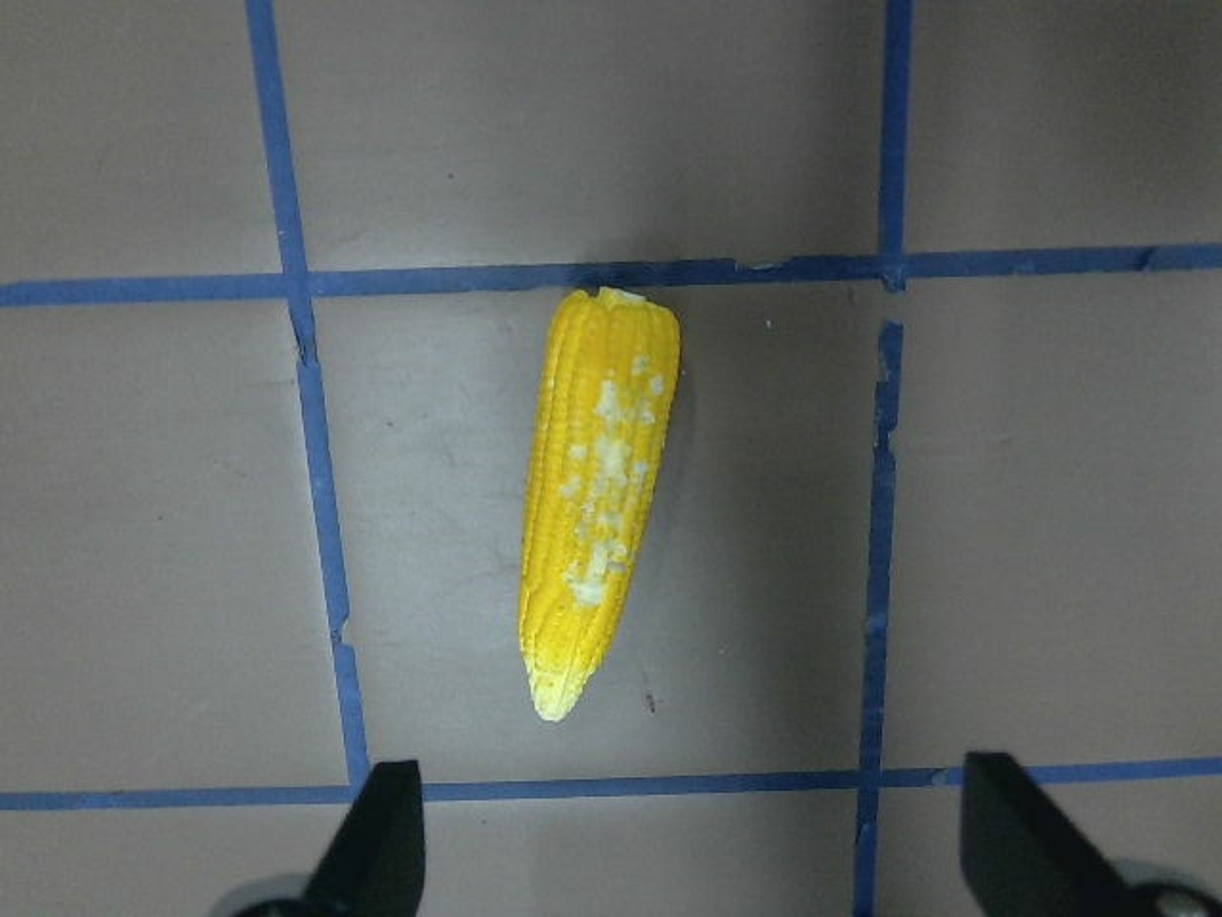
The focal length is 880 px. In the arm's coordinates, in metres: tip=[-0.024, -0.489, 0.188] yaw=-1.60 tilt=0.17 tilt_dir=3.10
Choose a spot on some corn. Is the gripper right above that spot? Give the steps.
Corn: at (613, 342)
Going straight down, the gripper lands at: (650, 492)
Error right in the image ≈ -0.013 m
Error up in the image ≈ 0.057 m
Image right, in the arm's axes = (cos(yaw), sin(yaw)) = (cos(-1.60), sin(-1.60)) = (-0.029, -1.000)
Image up, in the arm's axes = (-sin(yaw), cos(yaw)) = (1.000, -0.029)
Move = error right · image right + error up · image up = -0.013 · (-0.029, -1.000) + 0.057 · (1.000, -0.029) = (0.057, 0.011) m
Goal = tip + move = (-0.024, -0.489) + (0.057, 0.011) = (0.033, -0.478) m
Length of the move = √(0.057² + 0.011²) = 0.058 m
Lined up (within 0.02 m)? 0.058 ≥ 0.02, so no
